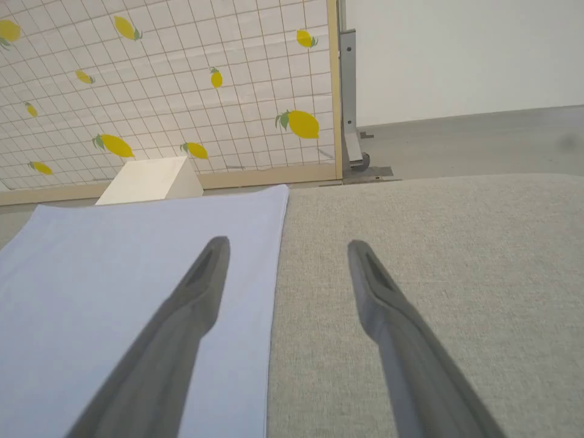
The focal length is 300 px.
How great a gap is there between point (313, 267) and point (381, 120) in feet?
2.78

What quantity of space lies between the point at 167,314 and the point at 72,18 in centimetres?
90.6

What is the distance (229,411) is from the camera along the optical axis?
0.702 ft

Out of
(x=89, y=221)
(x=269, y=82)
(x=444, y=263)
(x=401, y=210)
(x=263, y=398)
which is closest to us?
(x=263, y=398)

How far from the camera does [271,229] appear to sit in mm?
345

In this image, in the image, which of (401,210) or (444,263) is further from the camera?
(401,210)

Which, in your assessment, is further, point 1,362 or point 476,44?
point 476,44

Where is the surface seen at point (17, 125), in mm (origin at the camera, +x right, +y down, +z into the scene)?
(-864, -297, 872)

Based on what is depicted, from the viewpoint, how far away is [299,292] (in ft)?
0.91

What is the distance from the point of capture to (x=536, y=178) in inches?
14.61

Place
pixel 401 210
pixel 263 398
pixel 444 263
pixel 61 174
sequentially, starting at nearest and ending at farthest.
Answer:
pixel 263 398
pixel 444 263
pixel 401 210
pixel 61 174

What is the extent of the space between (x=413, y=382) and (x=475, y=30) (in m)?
1.02

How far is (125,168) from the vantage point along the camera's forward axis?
936 mm

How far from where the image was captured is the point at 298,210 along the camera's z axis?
1.197 ft

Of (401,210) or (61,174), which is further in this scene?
(61,174)

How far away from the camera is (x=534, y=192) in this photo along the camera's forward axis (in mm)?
346

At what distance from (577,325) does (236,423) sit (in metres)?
0.27

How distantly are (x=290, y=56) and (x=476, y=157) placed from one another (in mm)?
627

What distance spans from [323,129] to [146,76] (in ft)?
1.60

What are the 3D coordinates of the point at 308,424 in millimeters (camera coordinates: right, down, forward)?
(12, 140, 204)

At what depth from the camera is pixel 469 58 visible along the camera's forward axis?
0.85 meters

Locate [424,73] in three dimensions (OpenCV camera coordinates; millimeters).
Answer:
(392, -428, 890)

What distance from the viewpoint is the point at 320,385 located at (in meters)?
0.22
